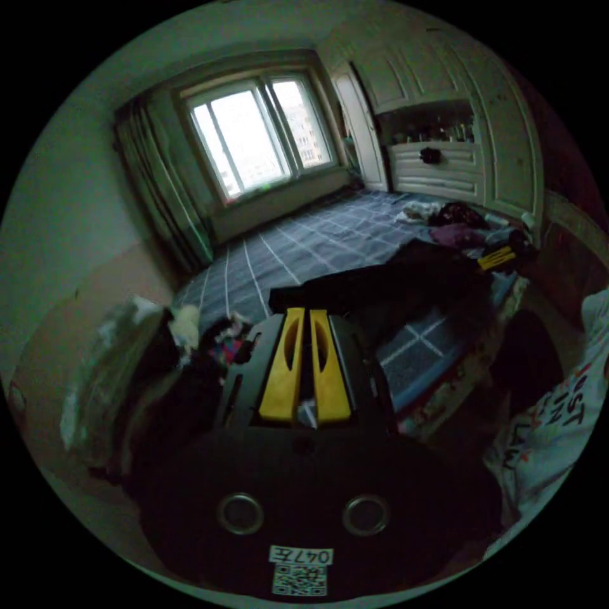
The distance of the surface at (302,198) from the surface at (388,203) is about 1204 millimetres.
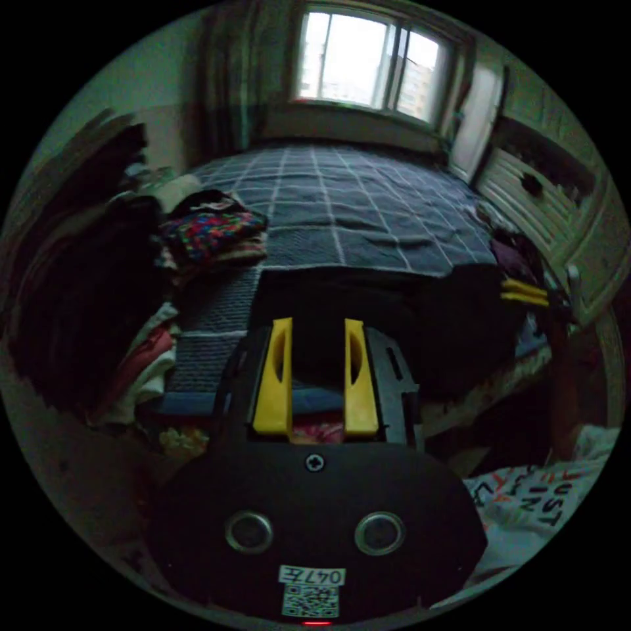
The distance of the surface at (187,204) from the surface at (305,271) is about 414 millimetres.
